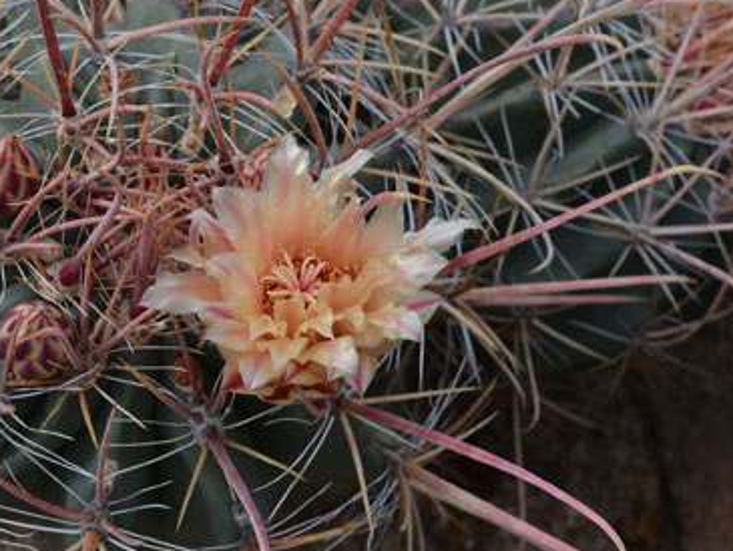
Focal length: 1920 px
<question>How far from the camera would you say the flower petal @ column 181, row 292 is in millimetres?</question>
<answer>The flower petal @ column 181, row 292 lies at roughly 356mm from the camera.</answer>
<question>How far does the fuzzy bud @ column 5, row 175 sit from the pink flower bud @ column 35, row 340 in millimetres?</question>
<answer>Between the pink flower bud @ column 35, row 340 and the fuzzy bud @ column 5, row 175, the distance is 36mm.</answer>
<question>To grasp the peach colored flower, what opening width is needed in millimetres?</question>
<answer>The breadth of the peach colored flower is about 63mm.</answer>
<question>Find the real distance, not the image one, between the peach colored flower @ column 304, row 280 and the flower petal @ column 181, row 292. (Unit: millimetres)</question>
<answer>Taking depth into account, the peach colored flower @ column 304, row 280 and the flower petal @ column 181, row 292 are 23mm apart.</answer>
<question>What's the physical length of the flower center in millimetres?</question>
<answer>The real-world length of the flower center comes to approximately 16mm.</answer>
